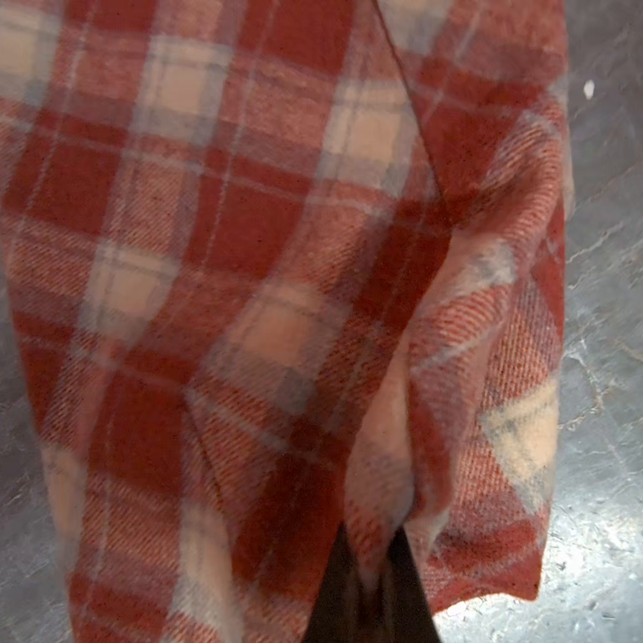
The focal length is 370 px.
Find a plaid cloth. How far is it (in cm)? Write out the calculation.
Pixel: (281, 180)
Edge pixels: (16, 330), (561, 325)
Size in pixels = √((561 − 16)² + (330 − 325)²) = 545 px
Actual size ≈ 24.5 cm
Depth = focal length × actual size / size in pixels = 370 × 24.5 / 545 = 16.6 cm
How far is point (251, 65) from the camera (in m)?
0.162
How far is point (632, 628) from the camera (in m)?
0.165
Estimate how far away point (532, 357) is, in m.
0.146
